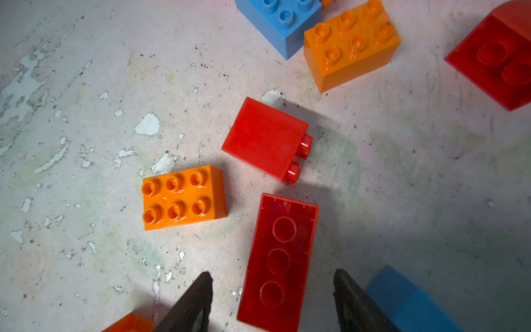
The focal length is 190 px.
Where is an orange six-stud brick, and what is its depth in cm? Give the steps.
Location: (183, 196)
Edges: (178, 171), (187, 224)
Size in pixels = √((187 - 178)² + (224 - 171)²) = 54 px
Real size ≈ 3.2 cm
Distance from the camera = focal length × real size / size in pixels = 190 × 3.2 / 54 = 11.3 cm
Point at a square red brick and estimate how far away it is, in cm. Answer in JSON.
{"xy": [264, 141], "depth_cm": 10.0}
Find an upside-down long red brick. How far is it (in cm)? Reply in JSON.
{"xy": [279, 253], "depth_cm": 10.3}
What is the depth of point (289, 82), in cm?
13.7
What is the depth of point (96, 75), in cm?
16.8
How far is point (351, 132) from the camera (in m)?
0.125
